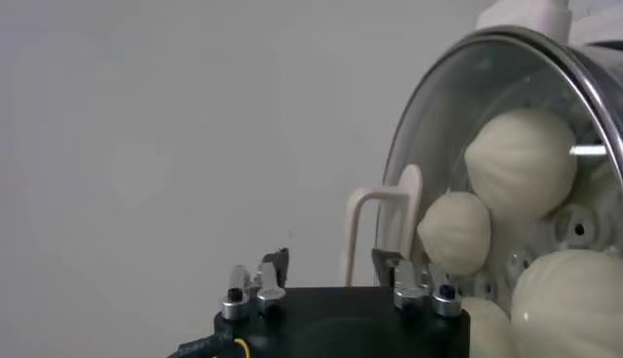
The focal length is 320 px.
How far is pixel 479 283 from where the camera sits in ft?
0.925

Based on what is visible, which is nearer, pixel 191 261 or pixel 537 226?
pixel 537 226

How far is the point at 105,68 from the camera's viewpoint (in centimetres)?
49.8

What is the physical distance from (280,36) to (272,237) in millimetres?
322

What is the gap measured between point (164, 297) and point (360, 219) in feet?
1.154

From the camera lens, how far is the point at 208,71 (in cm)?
50.2

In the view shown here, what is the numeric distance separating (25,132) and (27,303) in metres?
0.277

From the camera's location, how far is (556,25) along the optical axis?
0.618 feet

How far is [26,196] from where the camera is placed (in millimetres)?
509

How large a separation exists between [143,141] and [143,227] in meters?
0.139

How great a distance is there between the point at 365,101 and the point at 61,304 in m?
0.601

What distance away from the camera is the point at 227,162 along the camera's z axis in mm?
514

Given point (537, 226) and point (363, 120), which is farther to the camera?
point (363, 120)

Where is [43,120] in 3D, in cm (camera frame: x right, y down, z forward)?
(-43.0, -9.8, 50.1)

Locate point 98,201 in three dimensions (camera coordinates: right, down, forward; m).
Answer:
(-0.349, 0.032, 0.513)

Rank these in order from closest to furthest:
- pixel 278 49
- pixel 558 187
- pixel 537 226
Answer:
pixel 558 187, pixel 537 226, pixel 278 49

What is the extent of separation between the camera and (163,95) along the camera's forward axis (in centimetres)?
50.3

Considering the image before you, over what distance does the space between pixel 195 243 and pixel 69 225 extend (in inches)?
8.07

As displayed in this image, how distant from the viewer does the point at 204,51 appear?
0.499 meters

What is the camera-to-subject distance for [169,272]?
20.67 inches

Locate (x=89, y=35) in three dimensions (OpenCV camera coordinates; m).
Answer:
(-0.352, -0.229, 0.494)

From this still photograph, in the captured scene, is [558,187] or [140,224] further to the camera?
[140,224]

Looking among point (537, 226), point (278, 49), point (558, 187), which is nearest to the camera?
point (558, 187)
